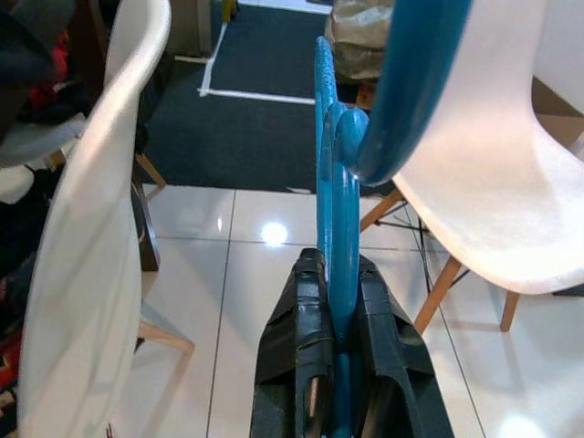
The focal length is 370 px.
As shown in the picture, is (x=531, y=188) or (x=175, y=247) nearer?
(x=531, y=188)

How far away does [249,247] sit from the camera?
103.6 centimetres

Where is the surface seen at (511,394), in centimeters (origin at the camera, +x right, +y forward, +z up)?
(50.0, 84.2, -41.1)

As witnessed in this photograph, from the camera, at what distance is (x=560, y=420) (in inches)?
32.14

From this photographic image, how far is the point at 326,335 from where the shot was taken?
0.222 ft

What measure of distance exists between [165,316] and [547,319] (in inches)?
38.63

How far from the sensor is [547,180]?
0.730m

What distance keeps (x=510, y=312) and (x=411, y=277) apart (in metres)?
0.252

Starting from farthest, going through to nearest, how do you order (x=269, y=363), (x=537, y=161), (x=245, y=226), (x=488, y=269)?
(x=245, y=226) → (x=537, y=161) → (x=488, y=269) → (x=269, y=363)

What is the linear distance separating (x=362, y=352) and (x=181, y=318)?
2.938ft

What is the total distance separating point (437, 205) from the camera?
2.049 ft

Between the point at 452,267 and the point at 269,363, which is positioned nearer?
the point at 269,363

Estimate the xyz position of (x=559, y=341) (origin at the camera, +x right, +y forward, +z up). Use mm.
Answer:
(678, 936, -322)

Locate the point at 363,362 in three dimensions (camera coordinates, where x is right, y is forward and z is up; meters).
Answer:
(0.012, 0.065, -0.026)

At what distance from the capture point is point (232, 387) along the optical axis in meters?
0.795

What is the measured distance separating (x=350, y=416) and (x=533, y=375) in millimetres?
1039

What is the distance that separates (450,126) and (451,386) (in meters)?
0.587

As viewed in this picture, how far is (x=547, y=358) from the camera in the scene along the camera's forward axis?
0.904 meters

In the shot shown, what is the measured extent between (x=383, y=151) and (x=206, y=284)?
94.4 centimetres

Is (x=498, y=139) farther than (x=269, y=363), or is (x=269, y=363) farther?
(x=498, y=139)

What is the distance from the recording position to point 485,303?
99.0 cm

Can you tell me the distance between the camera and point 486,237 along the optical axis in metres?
0.587

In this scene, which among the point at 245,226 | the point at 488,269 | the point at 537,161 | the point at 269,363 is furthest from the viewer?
the point at 245,226
